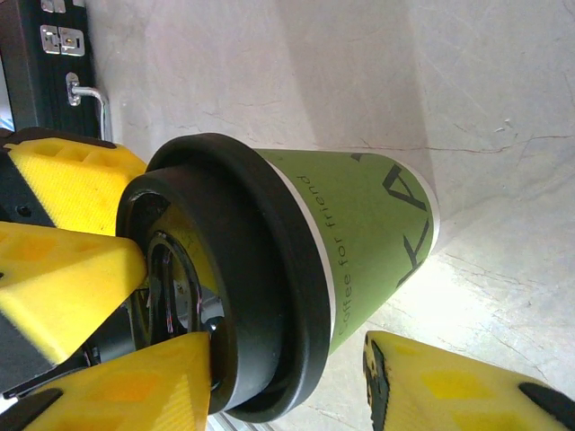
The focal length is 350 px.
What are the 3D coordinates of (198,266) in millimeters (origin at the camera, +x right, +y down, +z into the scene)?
(-22, 13, 93)

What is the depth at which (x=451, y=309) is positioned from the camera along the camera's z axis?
0.168 meters

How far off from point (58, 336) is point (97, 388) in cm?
4.8

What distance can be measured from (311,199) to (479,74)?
0.321 feet

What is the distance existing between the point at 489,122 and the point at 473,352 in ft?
0.343

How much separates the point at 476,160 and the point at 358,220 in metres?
0.074

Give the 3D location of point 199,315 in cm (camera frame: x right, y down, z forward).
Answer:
(-2.3, 2.7, 9.6)

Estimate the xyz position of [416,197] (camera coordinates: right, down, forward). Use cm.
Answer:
(5.5, -0.8, 14.5)

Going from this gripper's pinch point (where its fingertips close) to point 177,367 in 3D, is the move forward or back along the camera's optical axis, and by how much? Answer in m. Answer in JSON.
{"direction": "back", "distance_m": 0.022}

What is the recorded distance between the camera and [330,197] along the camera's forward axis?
0.104 m

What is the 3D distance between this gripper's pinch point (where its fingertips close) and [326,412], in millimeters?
188

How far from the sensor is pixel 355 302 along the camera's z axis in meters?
0.101

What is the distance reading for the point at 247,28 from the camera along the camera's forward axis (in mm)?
228

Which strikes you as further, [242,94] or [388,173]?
[242,94]

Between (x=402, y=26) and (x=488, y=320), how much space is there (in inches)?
5.43

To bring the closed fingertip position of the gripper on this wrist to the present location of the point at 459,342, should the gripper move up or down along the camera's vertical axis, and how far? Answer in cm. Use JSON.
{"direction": "down", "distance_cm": 2.5}

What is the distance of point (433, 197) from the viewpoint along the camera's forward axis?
6.33 inches

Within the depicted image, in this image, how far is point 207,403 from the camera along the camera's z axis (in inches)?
3.33

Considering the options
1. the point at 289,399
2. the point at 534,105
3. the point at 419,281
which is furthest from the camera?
the point at 419,281

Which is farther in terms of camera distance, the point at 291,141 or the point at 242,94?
the point at 242,94

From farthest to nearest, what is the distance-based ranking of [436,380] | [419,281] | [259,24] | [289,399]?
[259,24], [419,281], [289,399], [436,380]

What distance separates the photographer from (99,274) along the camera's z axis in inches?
4.11

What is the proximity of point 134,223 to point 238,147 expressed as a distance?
0.046m

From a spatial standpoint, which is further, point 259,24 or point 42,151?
point 259,24

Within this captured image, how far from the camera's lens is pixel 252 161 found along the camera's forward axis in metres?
0.091

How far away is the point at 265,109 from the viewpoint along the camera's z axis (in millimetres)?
231

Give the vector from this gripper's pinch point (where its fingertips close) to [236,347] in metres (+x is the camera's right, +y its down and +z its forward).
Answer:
(-0.012, -0.006, -0.014)
